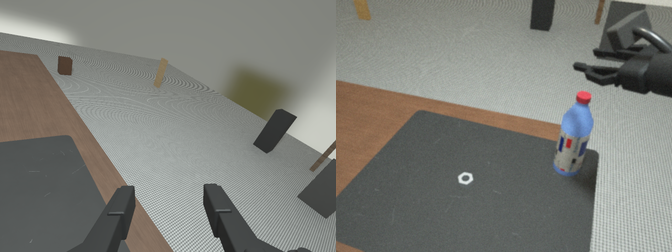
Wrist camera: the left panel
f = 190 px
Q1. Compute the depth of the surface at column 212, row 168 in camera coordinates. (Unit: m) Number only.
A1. 2.008

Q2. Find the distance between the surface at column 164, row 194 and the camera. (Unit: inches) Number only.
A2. 58.7

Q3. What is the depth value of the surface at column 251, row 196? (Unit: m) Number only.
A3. 1.831

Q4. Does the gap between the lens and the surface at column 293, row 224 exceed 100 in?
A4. no

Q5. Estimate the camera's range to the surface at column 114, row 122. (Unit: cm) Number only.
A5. 213.7

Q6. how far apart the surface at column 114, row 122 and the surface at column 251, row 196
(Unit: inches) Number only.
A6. 63.7

